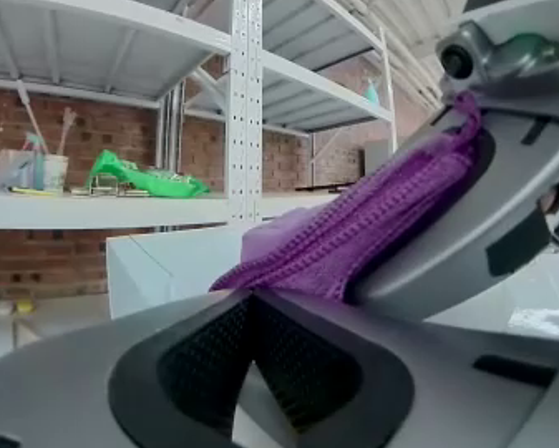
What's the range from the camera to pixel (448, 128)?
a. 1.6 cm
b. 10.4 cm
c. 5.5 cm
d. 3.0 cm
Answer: b
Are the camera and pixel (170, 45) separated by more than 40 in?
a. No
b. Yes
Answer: a
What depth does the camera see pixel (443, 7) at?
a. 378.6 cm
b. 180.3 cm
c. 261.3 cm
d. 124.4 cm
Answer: b
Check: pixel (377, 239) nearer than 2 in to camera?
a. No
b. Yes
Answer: a
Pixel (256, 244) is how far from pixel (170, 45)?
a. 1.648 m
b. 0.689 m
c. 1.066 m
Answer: b
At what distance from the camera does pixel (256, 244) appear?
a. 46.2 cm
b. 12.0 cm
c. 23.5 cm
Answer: b
